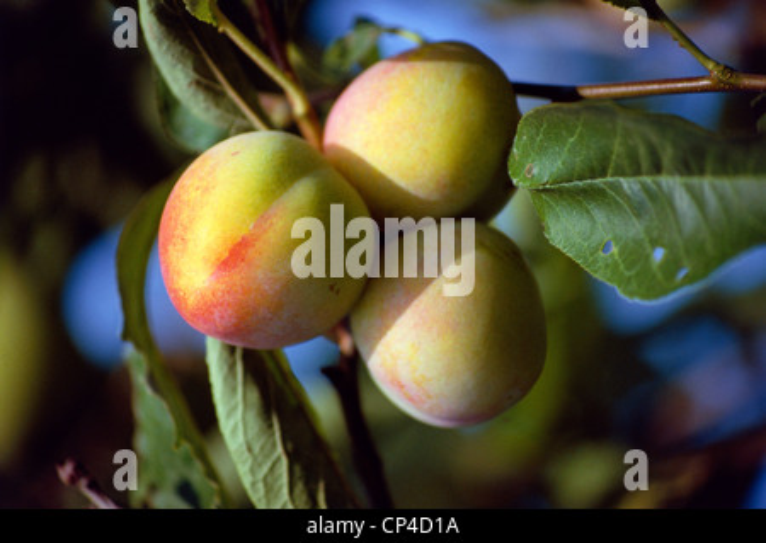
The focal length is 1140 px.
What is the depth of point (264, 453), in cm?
28.4
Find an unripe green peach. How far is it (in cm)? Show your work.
Pixel: (254, 242)
Endpoints: (252, 348), (256, 133)
Apparent size = √((256 - 252)² + (348 - 133)²) = 215 px
Real size ≈ 4.6 cm
Distance = focal length · real size / apparent size = 1140 · 4.6 / 215 = 24.4 cm
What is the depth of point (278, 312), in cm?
24.4
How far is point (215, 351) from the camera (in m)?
0.281
